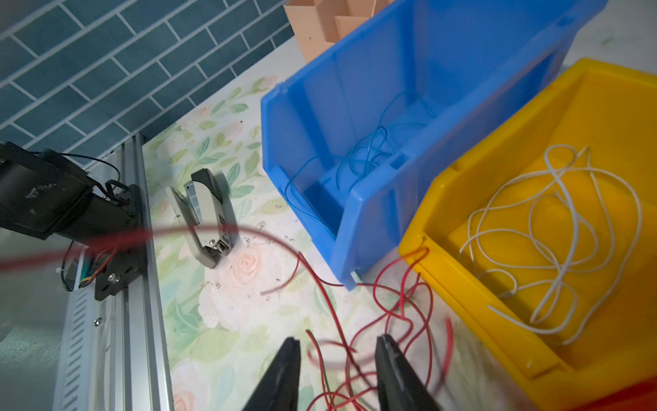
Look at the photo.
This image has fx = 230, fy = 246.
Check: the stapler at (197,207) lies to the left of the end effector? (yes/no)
Yes
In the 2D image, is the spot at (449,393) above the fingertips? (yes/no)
No
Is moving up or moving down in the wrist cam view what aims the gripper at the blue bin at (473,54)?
Up
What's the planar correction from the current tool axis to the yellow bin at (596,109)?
7.5 inches right, then 3.0 inches up
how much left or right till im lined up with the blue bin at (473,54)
5.3 inches right
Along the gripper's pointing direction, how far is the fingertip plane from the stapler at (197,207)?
8.3 inches
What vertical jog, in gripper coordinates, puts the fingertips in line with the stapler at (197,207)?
1.7 inches down
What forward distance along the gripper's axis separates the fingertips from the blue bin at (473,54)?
7.9 inches
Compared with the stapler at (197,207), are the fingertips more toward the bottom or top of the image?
Bottom
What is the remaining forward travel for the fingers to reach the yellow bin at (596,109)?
4.7 inches
